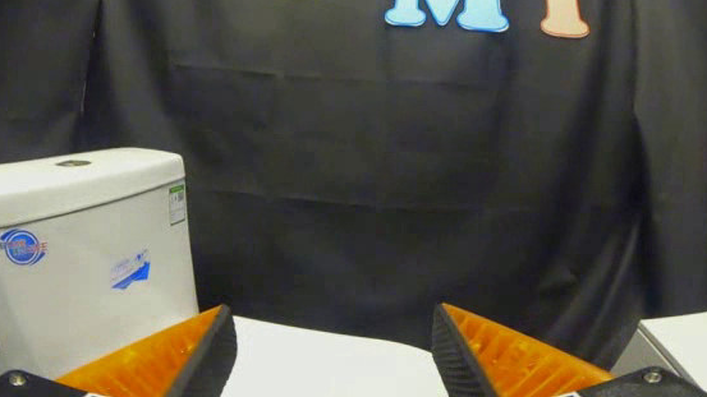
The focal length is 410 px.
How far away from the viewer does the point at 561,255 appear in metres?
1.233

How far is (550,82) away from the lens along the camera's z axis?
110.3 centimetres

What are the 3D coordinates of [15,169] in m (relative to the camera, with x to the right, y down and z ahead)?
(-0.419, -0.016, 0.384)

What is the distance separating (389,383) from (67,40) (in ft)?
4.374

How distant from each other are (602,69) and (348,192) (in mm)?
922

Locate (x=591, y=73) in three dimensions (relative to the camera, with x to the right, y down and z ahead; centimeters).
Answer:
(74.6, -41.0, 106.8)

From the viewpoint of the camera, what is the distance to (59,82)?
98.3cm

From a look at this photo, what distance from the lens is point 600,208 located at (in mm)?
1139

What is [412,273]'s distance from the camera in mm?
1272

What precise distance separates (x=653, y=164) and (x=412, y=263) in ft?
2.644

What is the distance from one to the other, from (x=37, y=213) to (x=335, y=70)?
0.966m

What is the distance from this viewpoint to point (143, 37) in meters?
1.107

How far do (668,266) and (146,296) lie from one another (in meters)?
1.180

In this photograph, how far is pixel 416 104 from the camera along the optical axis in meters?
1.145

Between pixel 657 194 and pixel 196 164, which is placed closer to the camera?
pixel 657 194

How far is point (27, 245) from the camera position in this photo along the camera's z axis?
326mm

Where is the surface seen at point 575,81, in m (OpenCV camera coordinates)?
(0.691, -0.383, 1.085)

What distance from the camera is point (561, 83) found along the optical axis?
1.098m

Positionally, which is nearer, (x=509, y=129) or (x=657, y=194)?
(x=657, y=194)

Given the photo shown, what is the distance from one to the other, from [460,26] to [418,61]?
0.185 meters
